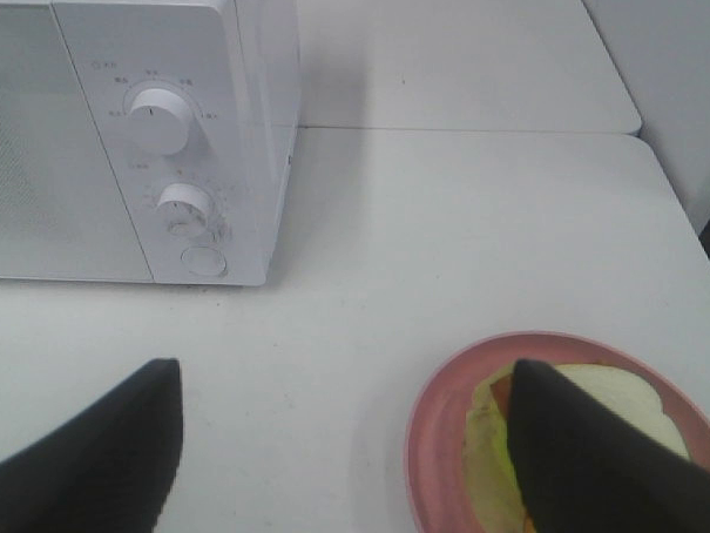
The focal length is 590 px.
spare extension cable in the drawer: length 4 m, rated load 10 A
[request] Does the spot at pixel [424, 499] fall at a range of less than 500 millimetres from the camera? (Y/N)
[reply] Y.
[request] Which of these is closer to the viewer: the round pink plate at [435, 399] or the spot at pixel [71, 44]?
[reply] The spot at pixel [71, 44].
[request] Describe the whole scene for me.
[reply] A white tabletop has a microwave-like appliance with two dials at the back left. At the lower right, a sandwich sits on a round pink plate, partly hidden by a dark gripper finger. A second dark finger shows at the lower left.
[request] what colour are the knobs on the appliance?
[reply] White.
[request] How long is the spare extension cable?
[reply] The spare extension cable is 4 m long.
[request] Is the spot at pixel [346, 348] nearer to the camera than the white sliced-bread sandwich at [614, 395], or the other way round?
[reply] The white sliced-bread sandwich at [614, 395].
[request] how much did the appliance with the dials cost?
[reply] Can't tell from the photo.
